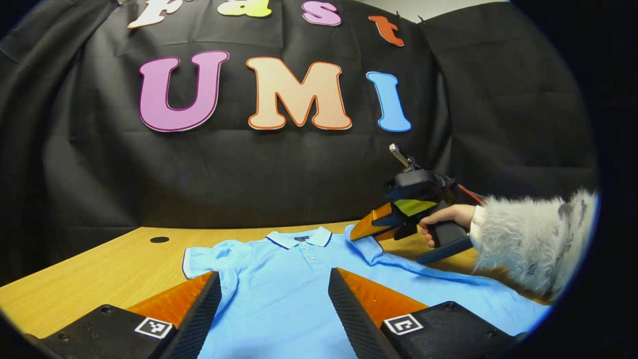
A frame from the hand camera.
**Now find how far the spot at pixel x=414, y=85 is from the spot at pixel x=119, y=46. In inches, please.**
approx. 49.3 in

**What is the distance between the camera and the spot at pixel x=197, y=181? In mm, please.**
approx. 557 mm

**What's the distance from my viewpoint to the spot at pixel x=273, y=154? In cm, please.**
approx. 62.4 cm

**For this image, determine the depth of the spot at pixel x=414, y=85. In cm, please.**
approx. 79.9 cm

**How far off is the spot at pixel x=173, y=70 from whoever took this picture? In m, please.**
approx. 0.521 m

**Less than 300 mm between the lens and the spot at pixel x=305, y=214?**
no

